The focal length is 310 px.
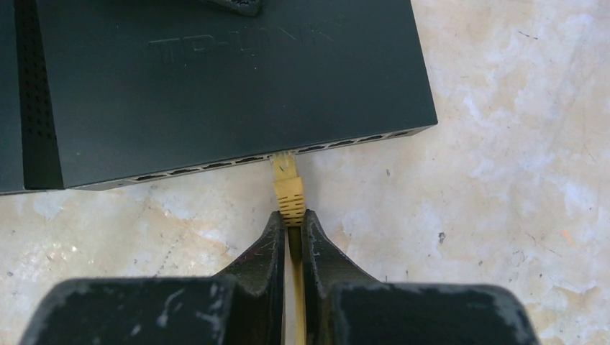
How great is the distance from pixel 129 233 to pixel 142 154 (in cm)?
4.6

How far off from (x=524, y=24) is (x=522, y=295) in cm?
15.4

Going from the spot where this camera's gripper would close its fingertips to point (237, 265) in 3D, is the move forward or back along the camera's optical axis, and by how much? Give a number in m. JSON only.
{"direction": "back", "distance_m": 0.066}

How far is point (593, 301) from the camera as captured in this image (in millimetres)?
170

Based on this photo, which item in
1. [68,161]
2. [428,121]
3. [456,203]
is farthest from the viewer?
[456,203]

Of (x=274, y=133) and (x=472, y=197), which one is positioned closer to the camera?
(x=274, y=133)

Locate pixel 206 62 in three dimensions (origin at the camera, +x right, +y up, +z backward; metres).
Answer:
(-0.041, 0.046, -0.127)

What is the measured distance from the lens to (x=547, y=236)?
170 millimetres

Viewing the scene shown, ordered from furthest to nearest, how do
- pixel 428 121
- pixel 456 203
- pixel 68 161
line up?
1. pixel 456 203
2. pixel 428 121
3. pixel 68 161

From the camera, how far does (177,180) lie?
149 mm

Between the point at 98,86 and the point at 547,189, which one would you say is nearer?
the point at 98,86

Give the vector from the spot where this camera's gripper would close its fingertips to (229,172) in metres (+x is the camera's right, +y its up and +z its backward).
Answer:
(-0.033, 0.021, -0.003)

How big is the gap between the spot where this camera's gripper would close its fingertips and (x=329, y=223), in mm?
18

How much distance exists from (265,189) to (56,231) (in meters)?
0.10

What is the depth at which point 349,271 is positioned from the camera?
79 mm

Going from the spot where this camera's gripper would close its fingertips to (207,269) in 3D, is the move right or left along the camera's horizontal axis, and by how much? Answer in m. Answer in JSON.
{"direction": "left", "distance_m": 0.042}

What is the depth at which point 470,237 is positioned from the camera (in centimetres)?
16.4

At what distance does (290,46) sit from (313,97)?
0.02 metres

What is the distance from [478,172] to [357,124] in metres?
0.08

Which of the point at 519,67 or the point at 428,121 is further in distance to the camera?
the point at 519,67

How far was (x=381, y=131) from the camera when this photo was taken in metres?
0.14

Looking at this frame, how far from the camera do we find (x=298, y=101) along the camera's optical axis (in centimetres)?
13.2

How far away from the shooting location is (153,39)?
0.12 meters

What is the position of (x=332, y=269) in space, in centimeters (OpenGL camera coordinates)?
(0.7, -2.5, -8.0)

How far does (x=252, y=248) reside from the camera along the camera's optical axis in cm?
9.8

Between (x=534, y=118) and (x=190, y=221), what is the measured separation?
7.68 inches

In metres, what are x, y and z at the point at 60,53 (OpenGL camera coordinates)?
(-0.097, 0.048, -0.121)
